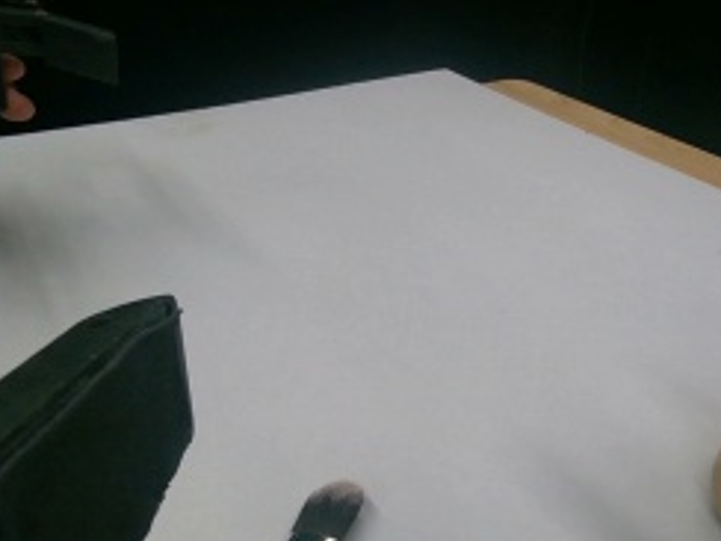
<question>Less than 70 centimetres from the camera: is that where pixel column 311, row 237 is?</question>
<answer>yes</answer>
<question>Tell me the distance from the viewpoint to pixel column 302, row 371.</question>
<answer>28.1 centimetres</answer>
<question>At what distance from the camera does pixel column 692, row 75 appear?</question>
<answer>137.1 centimetres</answer>
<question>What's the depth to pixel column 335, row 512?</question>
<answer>20.8 centimetres</answer>
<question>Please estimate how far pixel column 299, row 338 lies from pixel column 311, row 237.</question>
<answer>9.1 centimetres</answer>
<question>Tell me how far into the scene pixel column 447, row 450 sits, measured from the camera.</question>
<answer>24.0 centimetres</answer>
